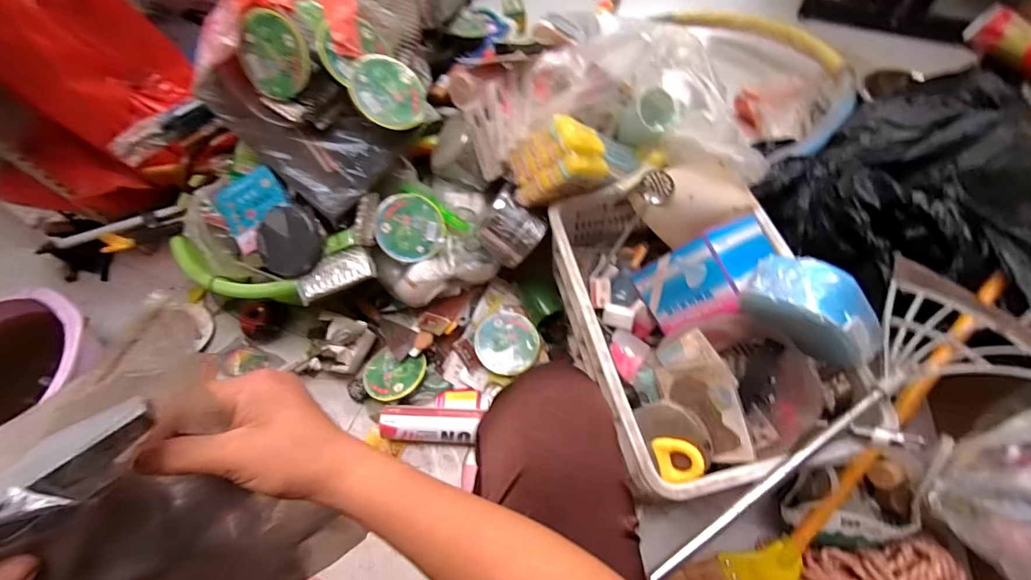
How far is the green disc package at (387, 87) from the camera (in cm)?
81.6
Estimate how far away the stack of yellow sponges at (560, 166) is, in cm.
81.0
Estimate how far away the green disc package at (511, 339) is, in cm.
94.5
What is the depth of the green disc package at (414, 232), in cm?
90.0
